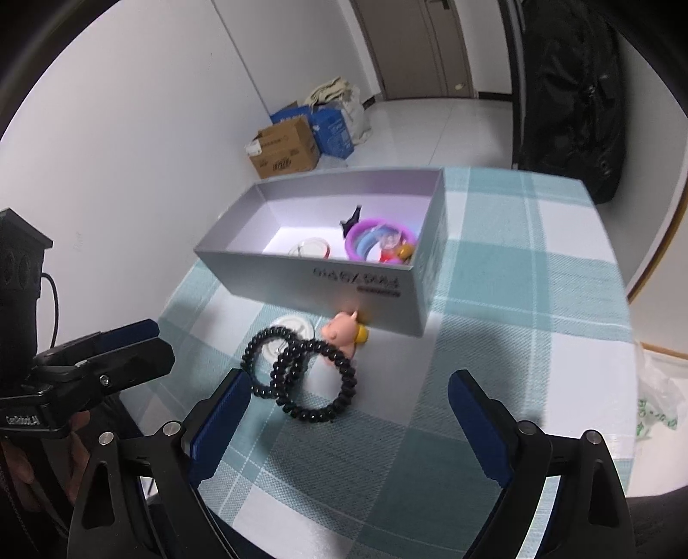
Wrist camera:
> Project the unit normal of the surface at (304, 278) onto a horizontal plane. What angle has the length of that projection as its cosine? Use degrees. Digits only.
0
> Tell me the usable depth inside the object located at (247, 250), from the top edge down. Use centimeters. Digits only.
6.0
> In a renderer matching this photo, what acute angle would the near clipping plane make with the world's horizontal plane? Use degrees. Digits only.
44
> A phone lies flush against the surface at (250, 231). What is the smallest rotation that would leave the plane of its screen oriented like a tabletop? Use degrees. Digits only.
89
